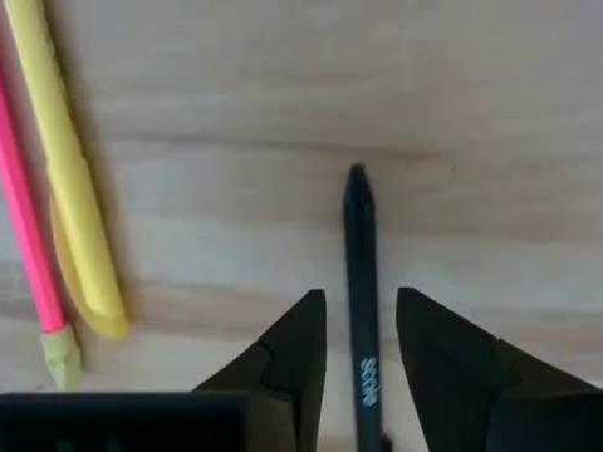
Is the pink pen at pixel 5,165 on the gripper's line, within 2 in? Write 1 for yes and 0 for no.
0
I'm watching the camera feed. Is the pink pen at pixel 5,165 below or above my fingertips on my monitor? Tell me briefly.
The pink pen at pixel 5,165 appears above the fingertips in the 2D image.
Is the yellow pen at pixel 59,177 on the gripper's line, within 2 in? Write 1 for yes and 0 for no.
0
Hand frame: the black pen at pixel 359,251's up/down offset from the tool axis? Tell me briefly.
Around 0.1 in up, I think.
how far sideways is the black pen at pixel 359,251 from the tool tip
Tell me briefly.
Something like 0.1 in right.
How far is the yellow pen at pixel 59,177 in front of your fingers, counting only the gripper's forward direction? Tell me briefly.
Roughly 1.6 in.
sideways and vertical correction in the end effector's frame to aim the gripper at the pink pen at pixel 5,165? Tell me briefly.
Move 4.9 in left and 1.1 in up.
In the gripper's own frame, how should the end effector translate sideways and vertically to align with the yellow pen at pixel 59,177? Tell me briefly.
It's 4.0 in left and 1.0 in up.
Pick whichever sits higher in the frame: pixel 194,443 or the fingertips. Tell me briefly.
In the frame, the fingertips appear higher than pixel 194,443.
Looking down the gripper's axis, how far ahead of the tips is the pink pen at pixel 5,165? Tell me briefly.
1.8 in.
